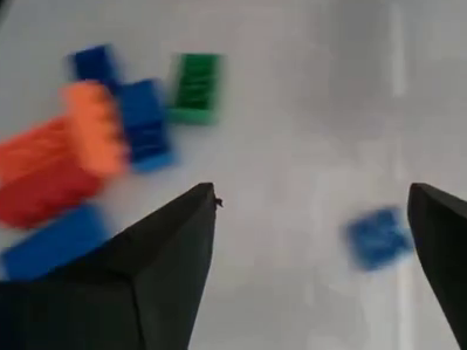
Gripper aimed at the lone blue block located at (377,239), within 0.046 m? no
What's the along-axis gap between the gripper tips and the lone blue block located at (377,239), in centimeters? 10.0 cm
